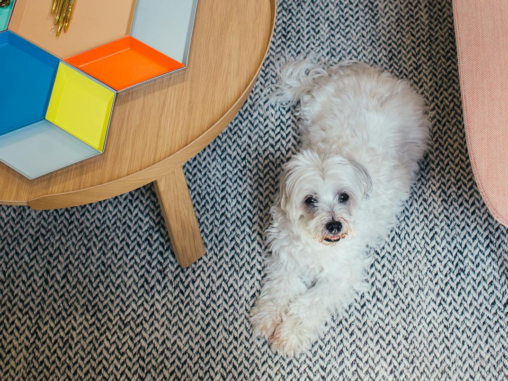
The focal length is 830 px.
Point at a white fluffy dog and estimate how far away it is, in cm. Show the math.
Pixel: (335, 193)
Endpoints: (286, 354), (376, 68)
Size in the image = √((376 - 286)² + (354 - 68)²) = 300 px
Real size ≈ 52.0 cm
Depth = focal length × real size / size in the image = 830 × 52.0 / 300 = 143.9 cm
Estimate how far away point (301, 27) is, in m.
1.748
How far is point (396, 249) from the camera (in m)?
1.516
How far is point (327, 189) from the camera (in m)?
1.326
